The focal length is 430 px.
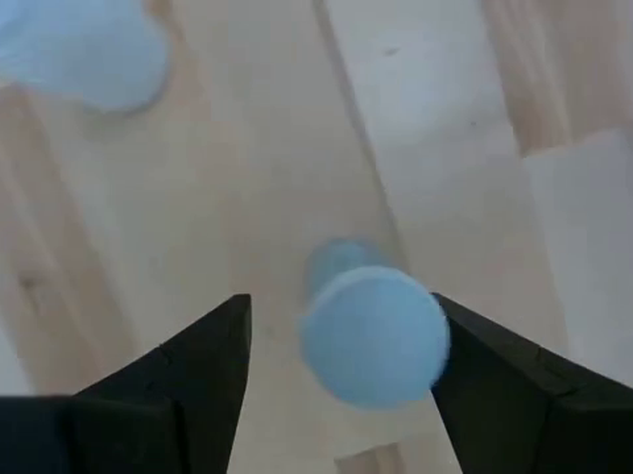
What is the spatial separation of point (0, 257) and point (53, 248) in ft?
0.06

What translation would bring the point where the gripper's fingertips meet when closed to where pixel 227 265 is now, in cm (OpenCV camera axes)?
(-3.5, -1.0, 3.3)

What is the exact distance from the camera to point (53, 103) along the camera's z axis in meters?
0.13

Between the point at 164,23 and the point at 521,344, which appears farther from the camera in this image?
the point at 164,23

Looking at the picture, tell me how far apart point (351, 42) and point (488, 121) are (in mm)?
50

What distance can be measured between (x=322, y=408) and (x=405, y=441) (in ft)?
0.10

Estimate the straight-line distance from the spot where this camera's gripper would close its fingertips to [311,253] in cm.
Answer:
3.7

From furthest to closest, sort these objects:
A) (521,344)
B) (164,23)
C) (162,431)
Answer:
(164,23)
(521,344)
(162,431)

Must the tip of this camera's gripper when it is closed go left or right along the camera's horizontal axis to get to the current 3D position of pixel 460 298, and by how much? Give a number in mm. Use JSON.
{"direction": "right", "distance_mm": 43}

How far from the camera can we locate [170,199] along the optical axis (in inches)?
5.48

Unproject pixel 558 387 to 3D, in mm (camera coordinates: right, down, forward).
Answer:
(34, 21, 62)

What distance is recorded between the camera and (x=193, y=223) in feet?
0.46

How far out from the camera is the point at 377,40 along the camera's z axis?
0.14 metres

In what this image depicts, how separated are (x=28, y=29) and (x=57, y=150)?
0.203ft

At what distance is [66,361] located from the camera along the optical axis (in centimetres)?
14.5

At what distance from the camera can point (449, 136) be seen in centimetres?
14.0

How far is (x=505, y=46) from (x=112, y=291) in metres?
0.15

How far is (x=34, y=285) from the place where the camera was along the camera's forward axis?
141 millimetres

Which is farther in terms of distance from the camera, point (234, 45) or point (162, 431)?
point (234, 45)

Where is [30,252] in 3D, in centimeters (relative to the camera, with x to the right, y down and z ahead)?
(-9.7, 0.5, 13.9)

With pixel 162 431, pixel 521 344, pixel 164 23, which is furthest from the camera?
pixel 164 23

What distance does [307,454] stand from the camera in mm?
152

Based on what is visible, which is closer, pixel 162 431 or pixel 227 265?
pixel 162 431

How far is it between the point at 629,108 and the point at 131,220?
16.5 centimetres

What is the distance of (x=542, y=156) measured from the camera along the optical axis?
0.464 feet

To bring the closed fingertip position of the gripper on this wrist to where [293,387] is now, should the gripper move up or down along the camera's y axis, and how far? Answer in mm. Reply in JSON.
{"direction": "down", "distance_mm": 33}

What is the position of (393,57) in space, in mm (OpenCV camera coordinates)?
(24, -57, 136)
